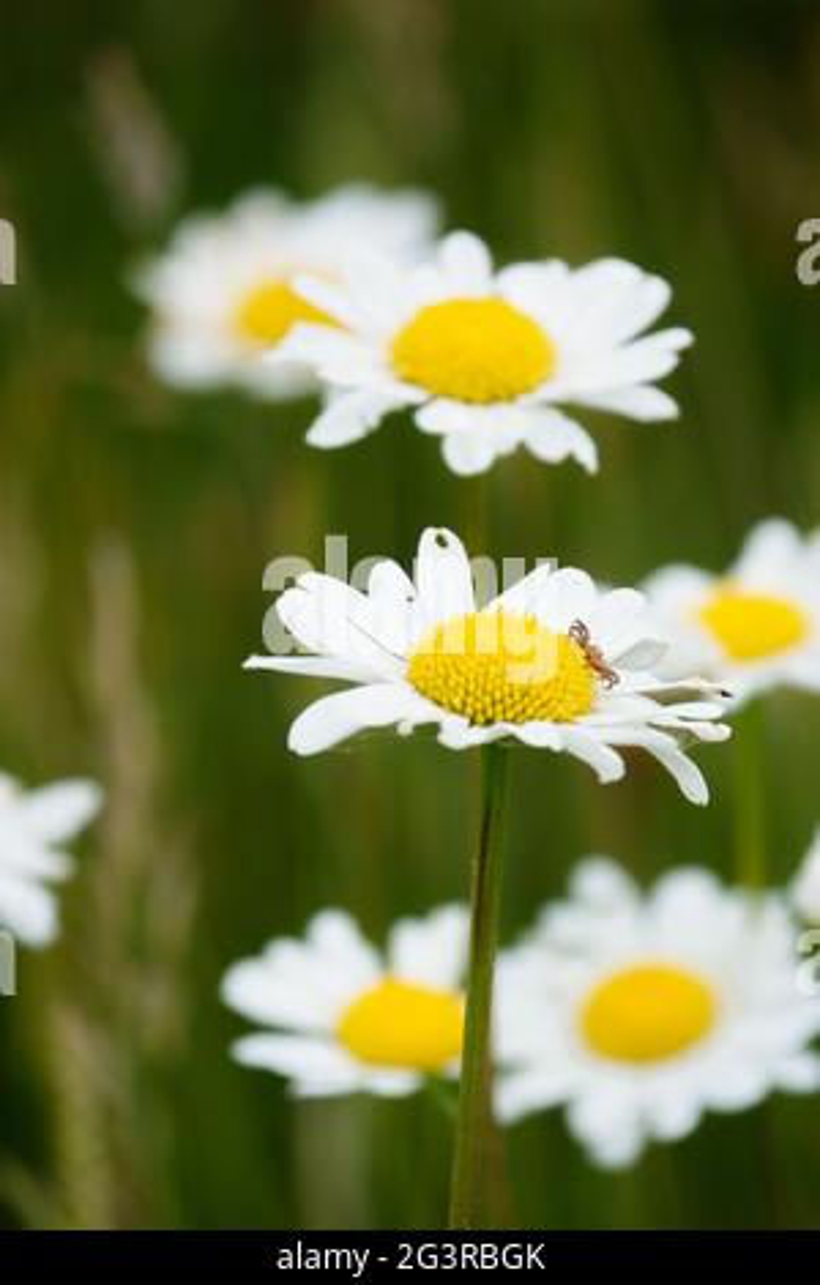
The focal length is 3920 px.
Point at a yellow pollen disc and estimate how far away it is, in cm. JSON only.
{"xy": [504, 671], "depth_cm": 37.3}
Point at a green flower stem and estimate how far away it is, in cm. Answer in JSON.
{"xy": [479, 1002], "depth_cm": 36.6}
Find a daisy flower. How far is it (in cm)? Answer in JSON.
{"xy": [493, 665], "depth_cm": 37.3}
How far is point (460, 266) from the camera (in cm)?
46.9
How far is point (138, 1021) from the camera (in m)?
0.496
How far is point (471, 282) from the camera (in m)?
0.467
